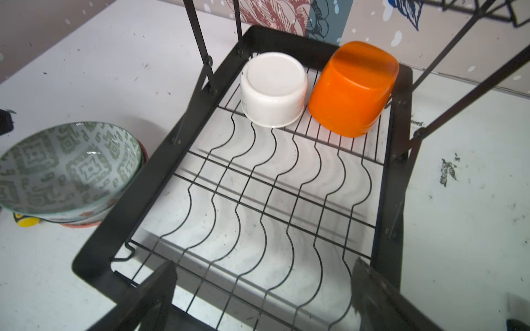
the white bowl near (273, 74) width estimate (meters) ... 0.093
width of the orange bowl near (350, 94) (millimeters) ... 93
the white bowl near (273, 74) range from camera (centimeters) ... 27.4
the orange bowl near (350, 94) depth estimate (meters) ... 0.242
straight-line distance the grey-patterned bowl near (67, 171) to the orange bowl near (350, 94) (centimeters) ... 37.1
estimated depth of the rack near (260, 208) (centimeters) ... 25.3
